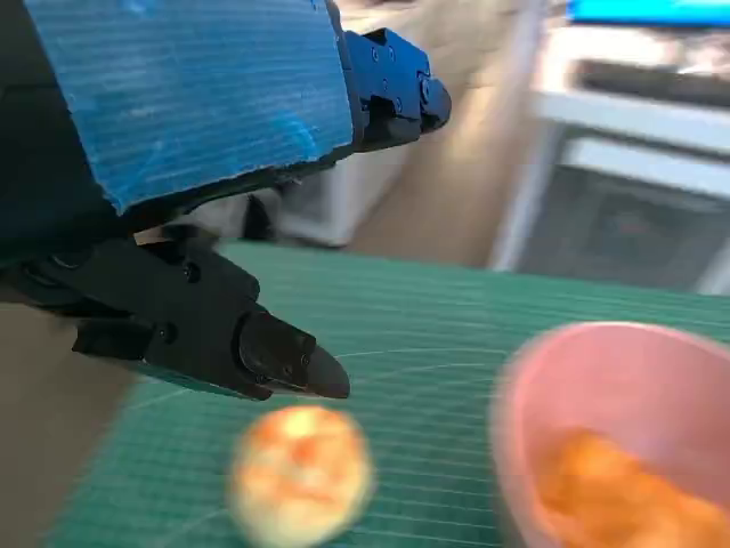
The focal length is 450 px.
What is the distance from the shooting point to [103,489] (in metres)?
0.26

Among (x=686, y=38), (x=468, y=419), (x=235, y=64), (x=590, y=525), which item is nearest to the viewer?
(x=235, y=64)

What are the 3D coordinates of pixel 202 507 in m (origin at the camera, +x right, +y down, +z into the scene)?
(-0.094, 0.134, 0.258)

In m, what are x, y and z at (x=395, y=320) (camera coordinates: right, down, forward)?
(0.028, 0.038, 0.396)

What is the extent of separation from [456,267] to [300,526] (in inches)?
11.97

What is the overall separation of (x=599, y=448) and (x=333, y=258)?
290 mm

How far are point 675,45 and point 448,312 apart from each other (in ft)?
2.69

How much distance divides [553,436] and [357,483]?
125 millimetres

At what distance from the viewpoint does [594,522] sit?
8.99 inches

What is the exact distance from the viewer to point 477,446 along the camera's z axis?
0.995ft

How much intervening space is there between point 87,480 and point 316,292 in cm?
22.2

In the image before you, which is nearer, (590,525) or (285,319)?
(590,525)

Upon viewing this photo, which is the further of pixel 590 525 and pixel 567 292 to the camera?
pixel 567 292

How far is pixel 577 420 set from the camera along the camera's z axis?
292 mm

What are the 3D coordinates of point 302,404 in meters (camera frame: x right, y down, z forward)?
(-0.043, 0.091, 0.319)

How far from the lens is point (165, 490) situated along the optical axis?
0.26m

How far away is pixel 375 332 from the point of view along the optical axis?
14.99 inches

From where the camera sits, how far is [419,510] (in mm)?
266

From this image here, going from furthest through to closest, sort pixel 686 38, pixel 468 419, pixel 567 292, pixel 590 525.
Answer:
pixel 686 38
pixel 567 292
pixel 468 419
pixel 590 525

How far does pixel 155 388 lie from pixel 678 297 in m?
0.50

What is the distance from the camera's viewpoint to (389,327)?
0.39 meters

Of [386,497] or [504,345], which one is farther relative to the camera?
[504,345]

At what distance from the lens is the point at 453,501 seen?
0.27 meters
